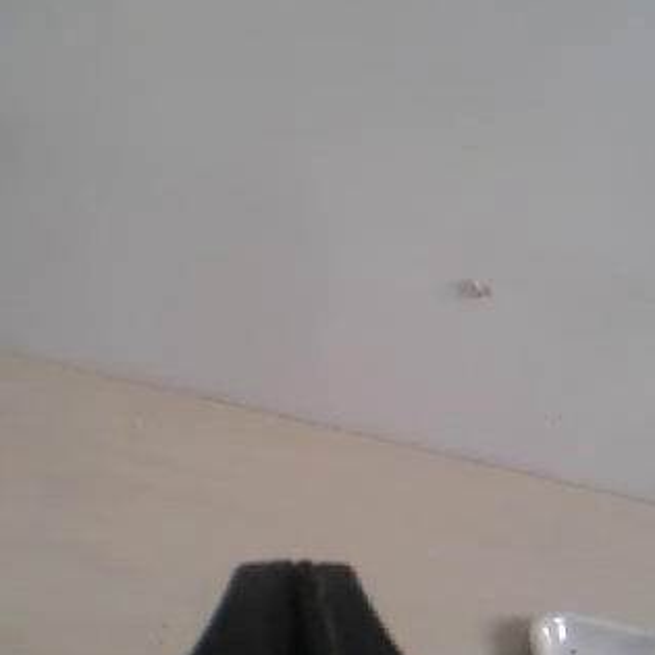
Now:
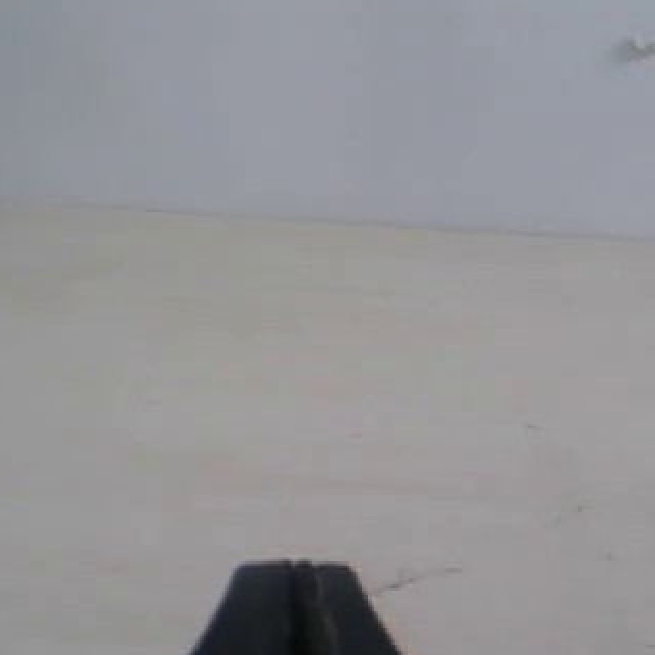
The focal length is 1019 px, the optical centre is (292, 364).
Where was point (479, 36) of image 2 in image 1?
[337, 250]
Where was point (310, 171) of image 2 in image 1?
[161, 341]
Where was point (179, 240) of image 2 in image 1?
[17, 387]
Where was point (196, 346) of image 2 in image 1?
[14, 505]
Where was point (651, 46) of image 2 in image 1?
[487, 290]
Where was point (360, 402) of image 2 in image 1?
[172, 589]
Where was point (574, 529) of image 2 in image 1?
out of view
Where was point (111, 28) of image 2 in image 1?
out of view
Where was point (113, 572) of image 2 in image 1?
out of view
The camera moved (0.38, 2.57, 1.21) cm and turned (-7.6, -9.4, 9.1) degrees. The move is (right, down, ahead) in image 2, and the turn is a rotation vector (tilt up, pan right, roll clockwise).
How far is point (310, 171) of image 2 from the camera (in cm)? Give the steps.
In image 1: (161, 341)
Lens distortion: small
With the camera's turn undone = (161, 341) rotated by (7.6, 9.4, -9.1) degrees = (315, 213)
Shift in y = 213 − 171 = 42 px
Pixels from centre = 213 − 364 = -151 px
Depth = (focal length × move down − pixels from centre × move ahead) ÷ shift = (1019 × 2.57 − (-151) × 1.21) ÷ 42 = (2618.83 − (-182.71)) ÷ 42 = 2801.54 ÷ 42 = 66.7 cm
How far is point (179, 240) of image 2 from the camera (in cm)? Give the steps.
In image 1: (17, 387)
Lens distortion: small
With the camera's turn undone = (17, 387) rotated by (7.6, 9.4, -9.1) degrees = (185, 282)
Shift in y = 282 − 240 = 42 px
Pixels from centre = 282 − 364 = -82 px
Depth = (focal length × move down − pixels from centre × move ahead) ÷ shift = (1019 × 2.57 − (-82) × 1.21) ÷ 42 = (2618.83 − (-99.22)) ÷ 42 = 2718.05 ÷ 42 = 64.7 cm
